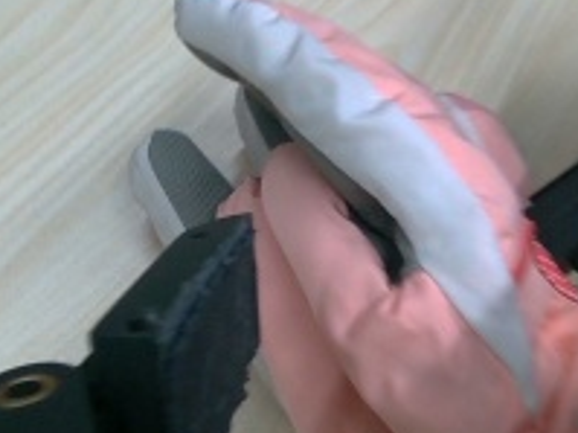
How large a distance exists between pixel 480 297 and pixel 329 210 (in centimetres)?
3.8

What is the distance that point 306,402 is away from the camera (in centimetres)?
14.9

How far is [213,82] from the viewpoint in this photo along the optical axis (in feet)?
0.805

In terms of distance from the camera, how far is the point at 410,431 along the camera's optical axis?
0.407 feet

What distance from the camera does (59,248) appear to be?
212 millimetres

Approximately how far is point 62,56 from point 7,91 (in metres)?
0.023

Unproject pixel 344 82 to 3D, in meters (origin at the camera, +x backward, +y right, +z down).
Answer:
(-0.131, 0.012, -0.028)

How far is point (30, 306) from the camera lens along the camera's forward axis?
0.203 metres

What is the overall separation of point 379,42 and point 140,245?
0.126m

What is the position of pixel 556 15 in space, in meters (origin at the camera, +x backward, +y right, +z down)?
(-0.273, 0.122, -0.093)

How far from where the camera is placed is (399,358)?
4.88 inches

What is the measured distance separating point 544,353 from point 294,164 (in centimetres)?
6.9

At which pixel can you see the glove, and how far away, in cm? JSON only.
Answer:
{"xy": [428, 335], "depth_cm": 12.3}

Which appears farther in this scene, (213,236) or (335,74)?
(335,74)

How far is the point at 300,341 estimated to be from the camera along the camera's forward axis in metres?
0.149

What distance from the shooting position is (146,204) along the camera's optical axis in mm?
200

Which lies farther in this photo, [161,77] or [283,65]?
[161,77]

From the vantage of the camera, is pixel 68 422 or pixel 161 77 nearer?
pixel 68 422
